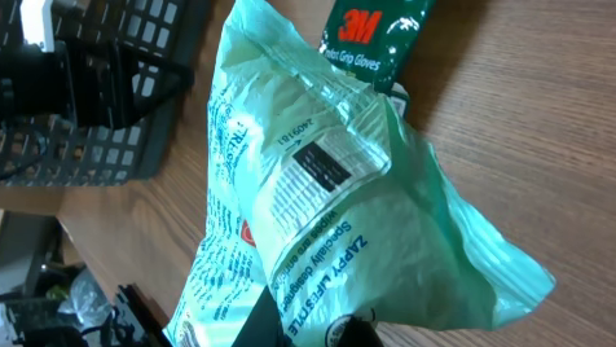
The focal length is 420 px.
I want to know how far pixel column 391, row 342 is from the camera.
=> approximately 34 cm
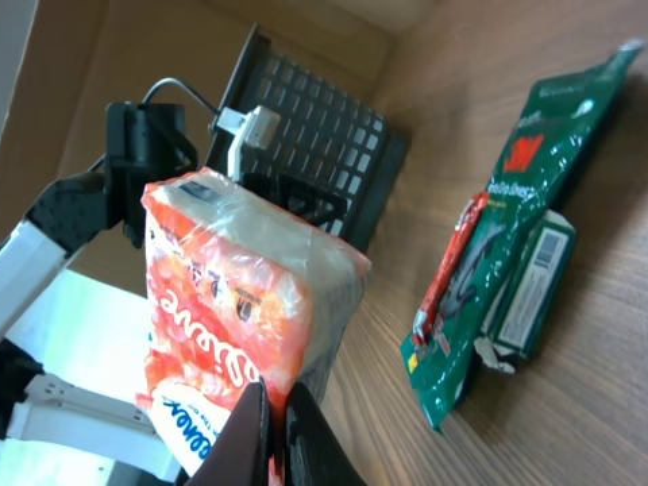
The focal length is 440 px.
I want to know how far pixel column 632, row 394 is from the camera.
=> approximately 25 cm
